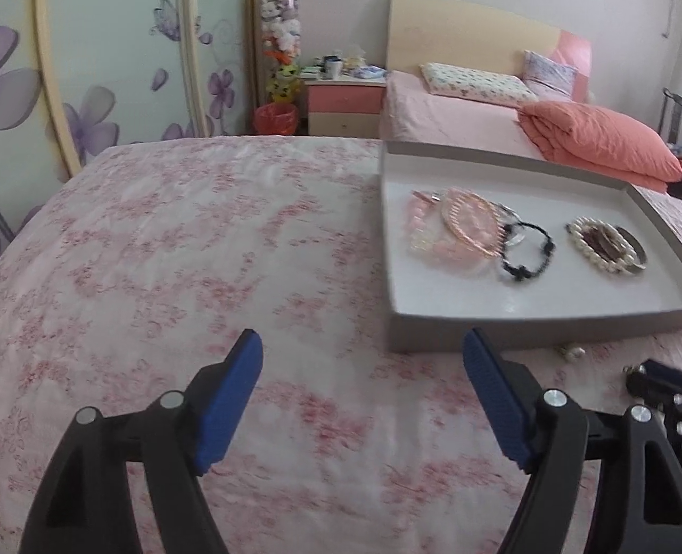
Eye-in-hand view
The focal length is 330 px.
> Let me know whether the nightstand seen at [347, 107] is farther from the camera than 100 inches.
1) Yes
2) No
2) No
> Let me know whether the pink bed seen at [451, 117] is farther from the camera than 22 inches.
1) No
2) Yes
2) Yes
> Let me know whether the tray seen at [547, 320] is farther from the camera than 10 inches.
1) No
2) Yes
1) No
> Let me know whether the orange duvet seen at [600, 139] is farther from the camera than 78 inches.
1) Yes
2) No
2) No
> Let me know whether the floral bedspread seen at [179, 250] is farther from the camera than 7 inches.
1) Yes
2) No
1) Yes
